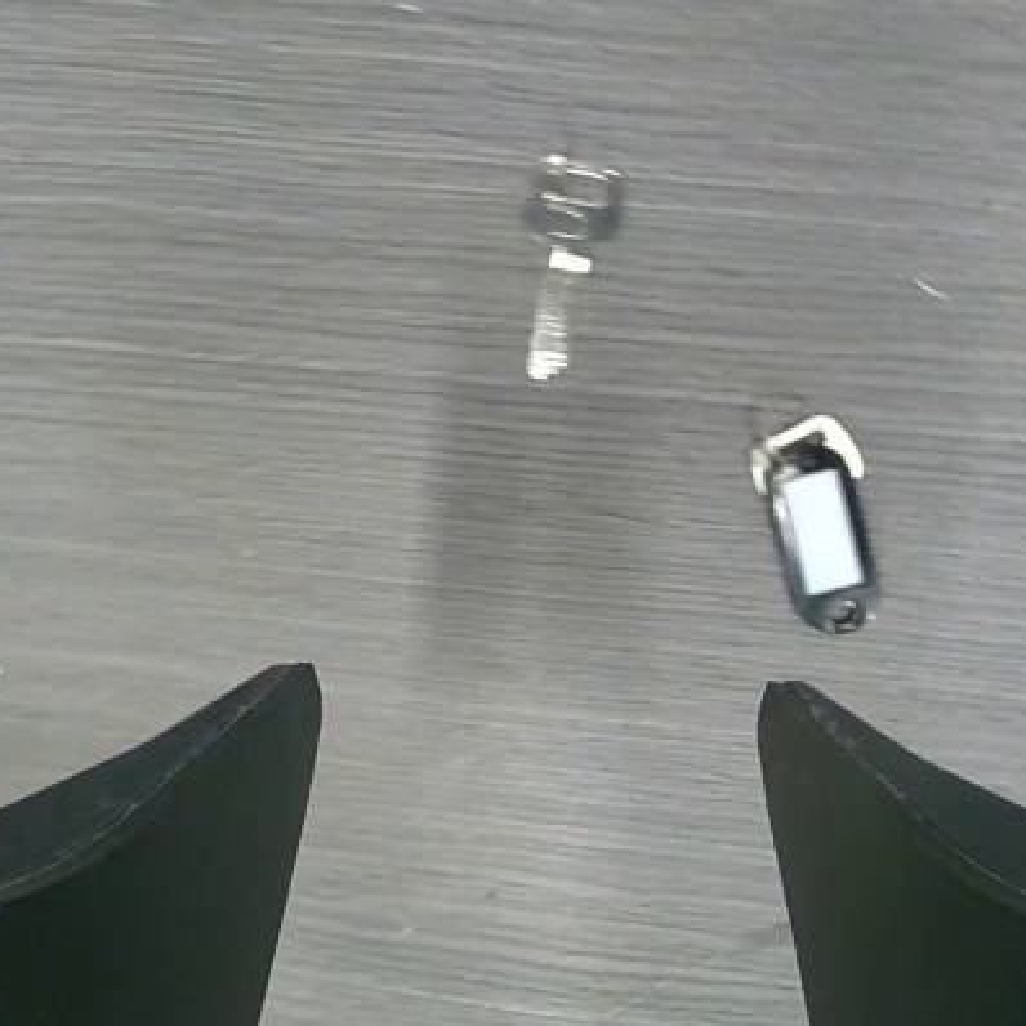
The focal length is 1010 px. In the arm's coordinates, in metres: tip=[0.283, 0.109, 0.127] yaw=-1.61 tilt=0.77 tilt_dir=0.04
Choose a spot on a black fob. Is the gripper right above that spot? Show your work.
Black fob: pixel (815, 532)
Going straight down, the gripper lands at: (575, 601)
Gap right in the image ≈ 0.060 m
Gap up in the image ≈ 0.018 m
Image right, in the arm's axes = (cos(yaw), sin(yaw)) = (cos(-1.61), sin(-1.61)) = (-0.039, -0.999)
Image up, in the arm's axes = (-sin(yaw), cos(yaw)) = (0.999, -0.039)
Move = gap right × image right + gap up × image up = 0.060 × (-0.039, -0.999) + 0.018 × (0.999, -0.039) = (0.016, -0.061) m
Goal = tip + move = (0.283, 0.109) + (0.016, -0.061) = (0.299, 0.048) m
Distance to move = √(0.016² + (-0.061)²) = 0.063 m
Lined up (within 0.02 m)? 0.063 ≥ 0.02, so no
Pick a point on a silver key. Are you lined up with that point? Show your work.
Silver key: pixel (563, 243)
Going straight down, the gripper lands at: (575, 601)
Gap right in the image ≈ -0.003 m
Gap up in the image ≈ 0.089 m
Image right, in the arm's axes = (cos(yaw), sin(yaw)) = (cos(-1.61), sin(-1.61)) = (-0.039, -0.999)
Image up, in the arm's axes = (-sin(yaw), cos(yaw)) = (0.999, -0.039)
Move = gap right × image right + gap up × image up = -0.003 × (-0.039, -0.999) + 0.089 × (0.999, -0.039) = (0.089, 0.000) m
Goal = tip + move = (0.283, 0.109) + (0.089, 0.000) = (0.372, 0.109) m
Distance to move = √(0.089² + 0.000²) = 0.089 m
Lined up (within 0.02 m)? 0.089 ≥ 0.02, so no
